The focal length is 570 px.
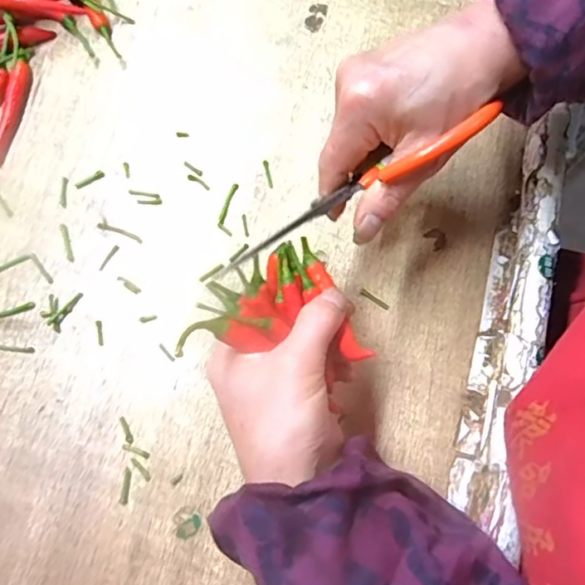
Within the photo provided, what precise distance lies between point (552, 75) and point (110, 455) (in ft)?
1.07

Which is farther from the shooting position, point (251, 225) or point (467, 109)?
point (251, 225)

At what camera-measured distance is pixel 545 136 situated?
0.38 meters

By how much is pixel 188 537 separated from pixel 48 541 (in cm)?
8.2

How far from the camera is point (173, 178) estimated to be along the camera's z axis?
0.40 metres

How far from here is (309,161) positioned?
40.7 cm

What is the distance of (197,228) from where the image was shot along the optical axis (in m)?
0.40

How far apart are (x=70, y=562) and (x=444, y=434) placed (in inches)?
9.35

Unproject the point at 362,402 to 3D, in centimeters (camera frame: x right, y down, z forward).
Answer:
(4.5, 7.1, 36.3)

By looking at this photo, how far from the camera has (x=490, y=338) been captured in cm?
36.6

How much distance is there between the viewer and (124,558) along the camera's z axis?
13.42 inches

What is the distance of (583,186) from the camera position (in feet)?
4.08

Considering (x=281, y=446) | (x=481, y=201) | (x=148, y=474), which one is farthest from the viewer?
(x=481, y=201)

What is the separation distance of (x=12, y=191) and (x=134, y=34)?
0.15 m

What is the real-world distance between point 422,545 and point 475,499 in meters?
0.09

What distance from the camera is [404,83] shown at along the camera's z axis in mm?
273

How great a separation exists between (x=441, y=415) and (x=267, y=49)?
0.30m

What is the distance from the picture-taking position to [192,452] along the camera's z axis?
357 mm

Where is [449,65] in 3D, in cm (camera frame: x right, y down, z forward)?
(7.6, -10.9, 27.1)

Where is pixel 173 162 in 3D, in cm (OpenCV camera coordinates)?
(-8.3, -9.1, 40.7)

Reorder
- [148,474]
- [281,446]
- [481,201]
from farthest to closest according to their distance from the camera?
[481,201] > [148,474] > [281,446]

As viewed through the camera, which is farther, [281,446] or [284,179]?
[284,179]

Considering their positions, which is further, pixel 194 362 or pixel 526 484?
pixel 194 362
